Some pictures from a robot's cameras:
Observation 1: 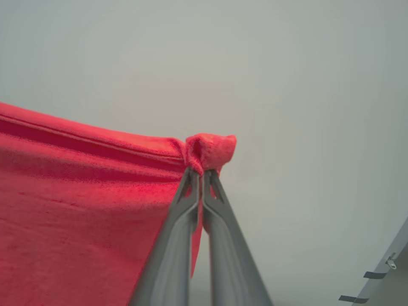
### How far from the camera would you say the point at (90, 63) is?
35.9 centimeters

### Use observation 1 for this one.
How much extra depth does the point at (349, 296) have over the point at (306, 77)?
17.3 centimeters

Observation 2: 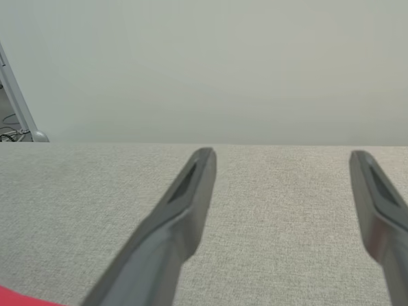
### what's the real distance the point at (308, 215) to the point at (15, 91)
85.9 centimeters

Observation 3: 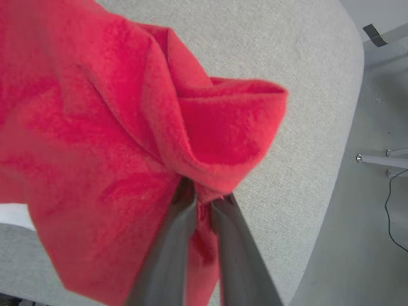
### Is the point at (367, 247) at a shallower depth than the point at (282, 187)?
no

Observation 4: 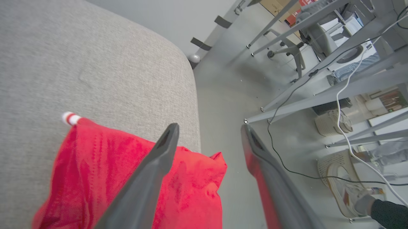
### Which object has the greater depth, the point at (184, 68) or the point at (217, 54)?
the point at (217, 54)

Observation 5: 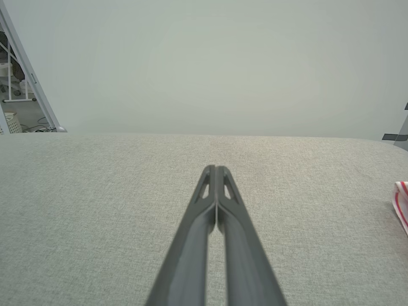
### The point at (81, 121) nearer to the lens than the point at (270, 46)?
no

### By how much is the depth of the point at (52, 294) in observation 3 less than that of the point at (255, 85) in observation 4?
111.6 centimeters

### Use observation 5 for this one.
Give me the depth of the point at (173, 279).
5.5 centimeters

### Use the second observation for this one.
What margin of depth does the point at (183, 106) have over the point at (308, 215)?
42.3 centimeters

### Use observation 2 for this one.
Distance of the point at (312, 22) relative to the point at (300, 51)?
5.7 centimeters

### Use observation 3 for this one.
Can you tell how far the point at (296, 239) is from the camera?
26.0 centimeters

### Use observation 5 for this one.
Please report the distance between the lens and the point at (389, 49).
45.4 centimeters

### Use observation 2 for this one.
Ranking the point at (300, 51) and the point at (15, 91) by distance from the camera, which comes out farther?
the point at (15, 91)

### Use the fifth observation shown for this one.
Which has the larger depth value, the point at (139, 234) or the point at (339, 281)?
the point at (139, 234)

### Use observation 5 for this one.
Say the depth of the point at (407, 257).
20.7 centimeters

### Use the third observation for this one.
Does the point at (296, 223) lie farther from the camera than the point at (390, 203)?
no

